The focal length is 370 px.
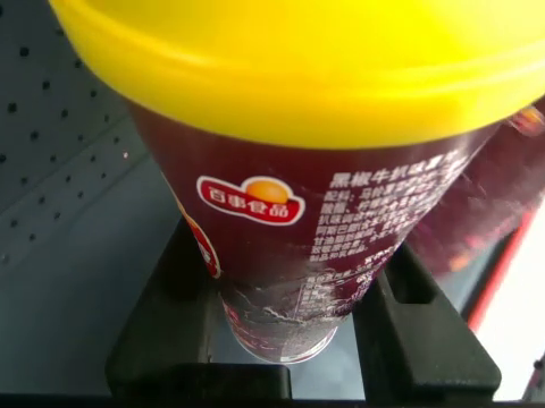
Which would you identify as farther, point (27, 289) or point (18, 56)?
point (27, 289)

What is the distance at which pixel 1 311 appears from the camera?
259 millimetres

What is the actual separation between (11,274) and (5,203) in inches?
2.60

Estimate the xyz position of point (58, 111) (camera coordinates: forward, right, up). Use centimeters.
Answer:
(23.9, -14.3, 6.2)

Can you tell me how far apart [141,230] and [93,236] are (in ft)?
0.127

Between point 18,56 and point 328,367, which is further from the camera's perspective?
point 328,367

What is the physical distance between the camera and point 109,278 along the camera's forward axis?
27.9 centimetres

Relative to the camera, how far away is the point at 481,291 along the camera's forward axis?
0.973 ft

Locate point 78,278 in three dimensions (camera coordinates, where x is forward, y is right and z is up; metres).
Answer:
(0.277, -0.150, -0.058)

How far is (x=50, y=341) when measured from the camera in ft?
0.825

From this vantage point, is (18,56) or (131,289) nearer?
(18,56)

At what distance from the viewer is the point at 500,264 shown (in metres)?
0.312

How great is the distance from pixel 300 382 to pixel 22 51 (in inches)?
10.55

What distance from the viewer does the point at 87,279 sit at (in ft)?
0.908

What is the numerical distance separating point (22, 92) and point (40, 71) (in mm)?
16

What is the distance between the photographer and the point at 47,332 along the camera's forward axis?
25.5 cm

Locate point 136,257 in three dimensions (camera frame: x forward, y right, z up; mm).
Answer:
(289, -108, -43)

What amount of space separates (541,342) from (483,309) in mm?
214

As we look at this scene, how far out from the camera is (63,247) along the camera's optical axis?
11.35 inches

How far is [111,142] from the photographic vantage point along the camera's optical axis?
294 millimetres
